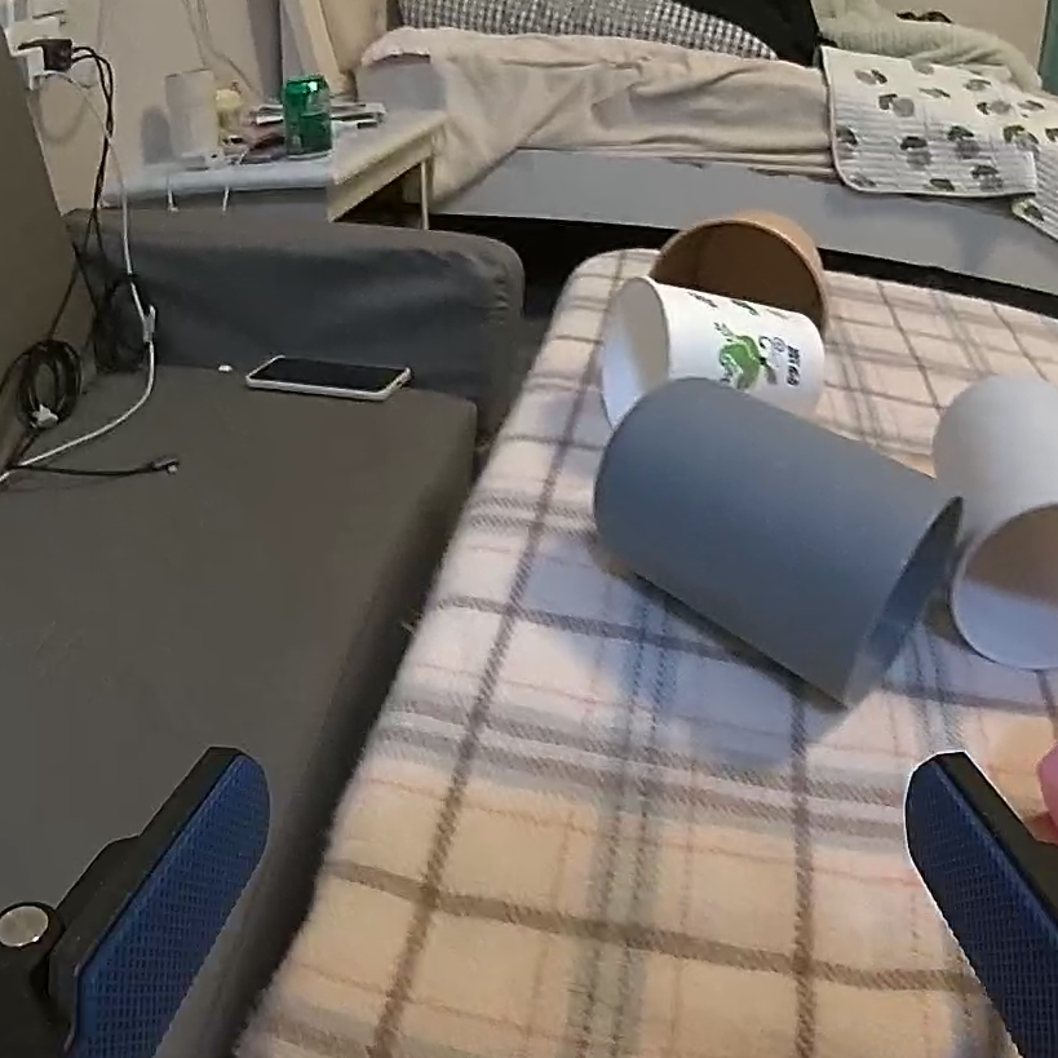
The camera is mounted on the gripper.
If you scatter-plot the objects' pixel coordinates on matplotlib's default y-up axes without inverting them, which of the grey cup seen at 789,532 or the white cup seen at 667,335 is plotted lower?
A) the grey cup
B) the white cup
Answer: B)
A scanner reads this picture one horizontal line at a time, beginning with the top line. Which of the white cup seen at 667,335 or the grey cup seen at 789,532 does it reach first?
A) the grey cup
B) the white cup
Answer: B)
